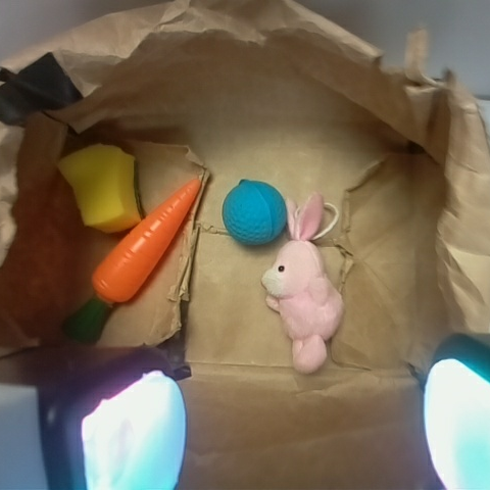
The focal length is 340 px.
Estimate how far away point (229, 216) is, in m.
0.202
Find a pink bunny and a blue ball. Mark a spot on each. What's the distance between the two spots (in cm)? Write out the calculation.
Pink bunny: at (308, 303), depth ≈ 20.0 cm
Blue ball: at (254, 211), depth ≈ 19.9 cm
Difference in the image plane ≈ 6.3 cm
Depth difference = 20.0 − 19.9 = 0.1 cm
Straight-line distance = √(difference in the image plane² + depth difference²) = √(6.3² + 0.1²) = 6.3 cm
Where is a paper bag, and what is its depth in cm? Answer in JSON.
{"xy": [283, 101], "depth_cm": 22.3}
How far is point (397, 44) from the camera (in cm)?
18.5
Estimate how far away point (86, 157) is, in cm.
20.5
